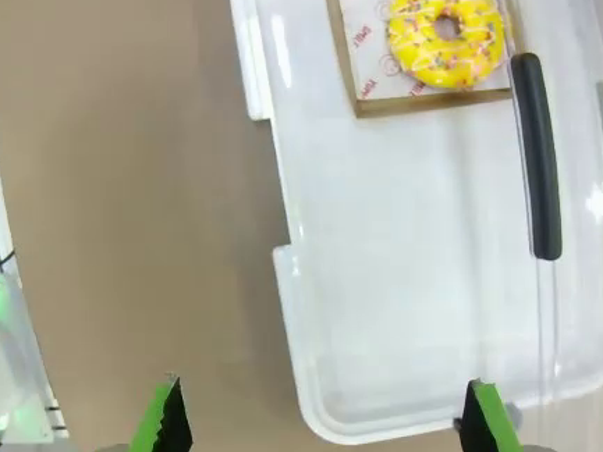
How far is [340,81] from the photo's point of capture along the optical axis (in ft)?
1.277

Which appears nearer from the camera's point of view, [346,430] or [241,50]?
[241,50]

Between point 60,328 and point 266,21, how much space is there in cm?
32.6

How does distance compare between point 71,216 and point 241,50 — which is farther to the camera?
point 71,216

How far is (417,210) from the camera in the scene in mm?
403

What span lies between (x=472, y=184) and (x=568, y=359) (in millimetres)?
192

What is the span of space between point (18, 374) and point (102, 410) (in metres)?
0.220

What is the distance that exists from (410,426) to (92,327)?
29.9cm

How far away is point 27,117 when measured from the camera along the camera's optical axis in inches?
15.78

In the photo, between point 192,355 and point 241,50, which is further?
point 192,355

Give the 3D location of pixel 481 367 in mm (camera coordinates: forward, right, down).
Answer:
(419, 160, 125)

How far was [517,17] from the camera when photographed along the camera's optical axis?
0.362m

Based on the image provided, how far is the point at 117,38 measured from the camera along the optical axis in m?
0.392

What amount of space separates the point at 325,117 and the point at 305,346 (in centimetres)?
18.5

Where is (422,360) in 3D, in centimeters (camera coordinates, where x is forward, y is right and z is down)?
(42.0, 10.5, 11.6)

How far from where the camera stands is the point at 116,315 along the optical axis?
425 mm

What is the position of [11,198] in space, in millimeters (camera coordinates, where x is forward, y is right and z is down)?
(410, -264, -29)

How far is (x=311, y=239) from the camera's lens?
0.406 metres

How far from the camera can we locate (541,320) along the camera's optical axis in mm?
412

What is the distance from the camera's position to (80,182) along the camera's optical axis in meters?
0.409

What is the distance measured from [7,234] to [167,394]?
21.68 inches
